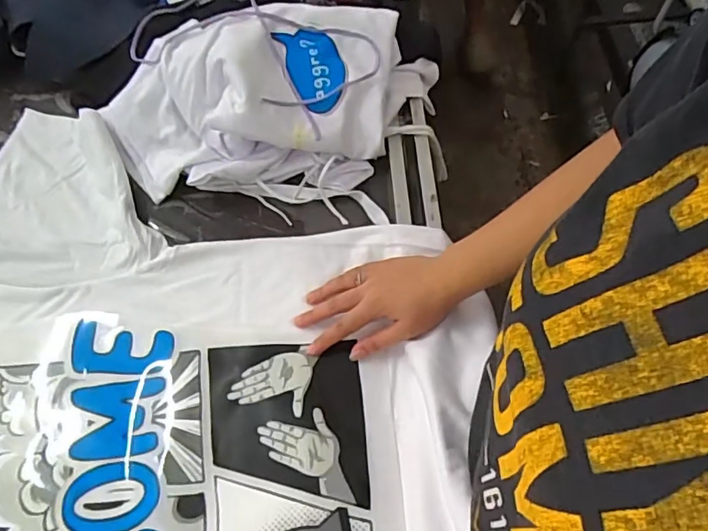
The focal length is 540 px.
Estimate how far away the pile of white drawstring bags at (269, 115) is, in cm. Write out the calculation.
Opposite edges: (106, 105), (431, 102)
Physical size ≈ 38.4 cm
Size in the image = √((431 - 106)² + (105 - 102)²) = 325 px
Distance from the camera = focal length × physical size / size in the image = 540 × 38.4 / 325 = 63.8 cm
